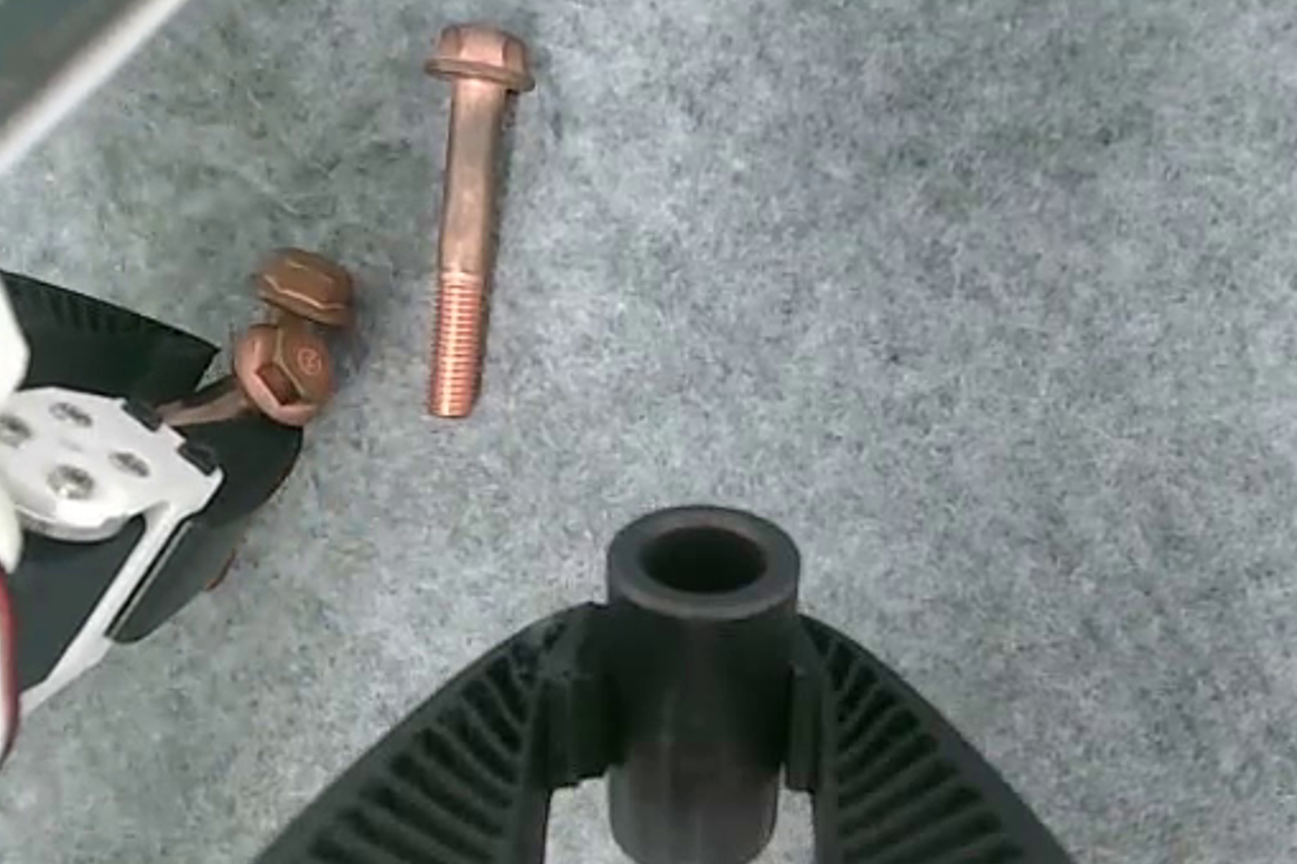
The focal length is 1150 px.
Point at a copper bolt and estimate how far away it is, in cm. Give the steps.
Position in the image: (477, 59)
Edges: (478, 26), (481, 373)
Size in pixels = sqrt((481 - 478)**2 + (373 - 26)**2) = 347 px
Actual size ~ 6.6 cm
Distance from the camera = focal length * actual size / size in pixels = 1150 * 6.6 / 347 = 21.9 cm
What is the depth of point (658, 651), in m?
0.114
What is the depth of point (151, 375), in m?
0.221
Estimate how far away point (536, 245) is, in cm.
23.4
